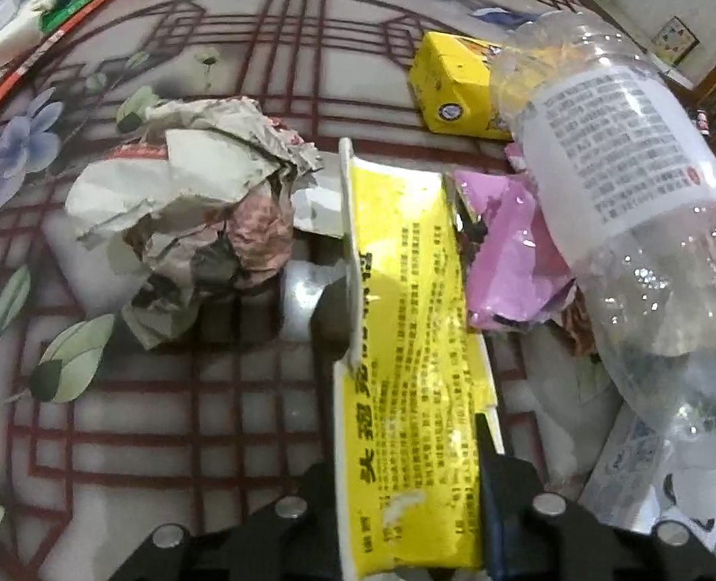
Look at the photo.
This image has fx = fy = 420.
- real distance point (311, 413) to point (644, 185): 0.119 m
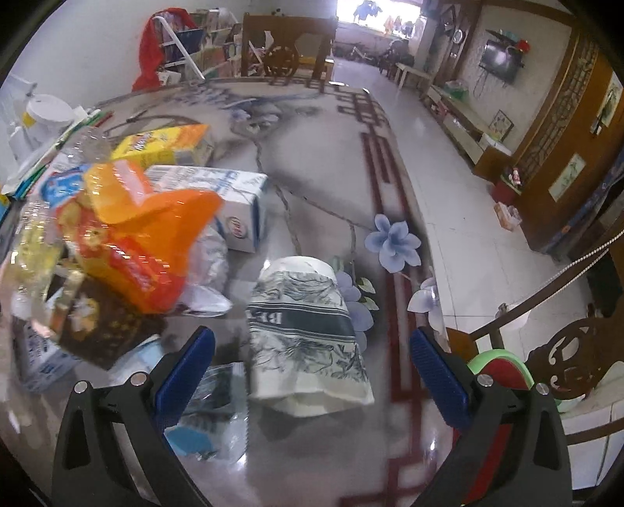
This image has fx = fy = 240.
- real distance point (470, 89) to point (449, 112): 0.696 m
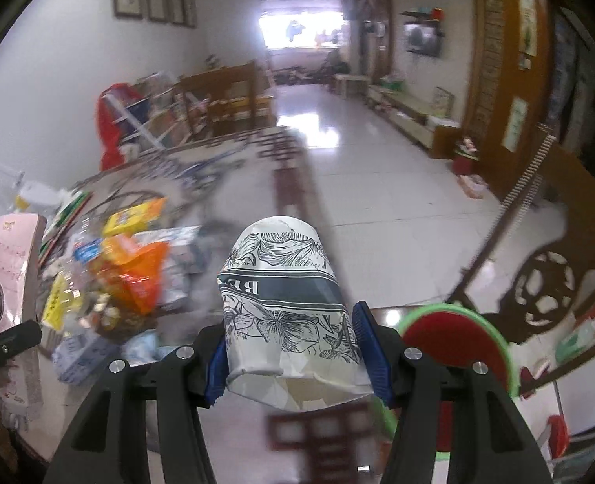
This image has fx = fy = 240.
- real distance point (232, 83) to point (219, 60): 2.631 m
